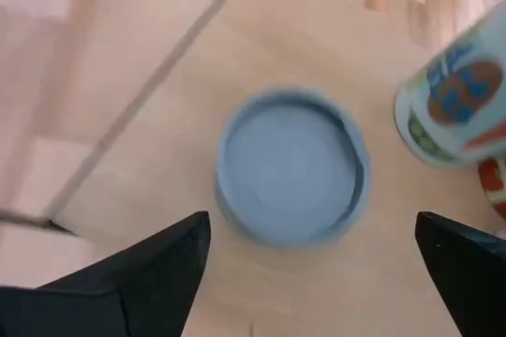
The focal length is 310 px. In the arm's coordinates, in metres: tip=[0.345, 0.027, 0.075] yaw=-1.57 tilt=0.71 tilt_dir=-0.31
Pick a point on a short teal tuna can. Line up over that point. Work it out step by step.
Short teal tuna can: at (291, 168)
Going straight down, the gripper lands at: (301, 229)
Error right in the picture ≈ -0.004 m
Error up in the picture ≈ 0.027 m
Picture right, in the arm's axes = (cos(yaw), sin(yaw)) = (cos(-1.57), sin(-1.57)) = (0.001, -1.000)
Picture up, in the arm's axes = (-sin(yaw), cos(yaw)) = (1.000, 0.001)
Move = error right × picture right + error up × picture up = -0.004 × (0.001, -1.000) + 0.027 × (1.000, 0.001) = (0.027, 0.004) m
Target = tip + move = (0.345, 0.027) + (0.027, 0.004) = (0.372, 0.031) m
Length of the move = √(0.027² + 0.004²) = 0.027 m
Already lined up (within 0.02 m)? 0.027 ≥ 0.02, so no
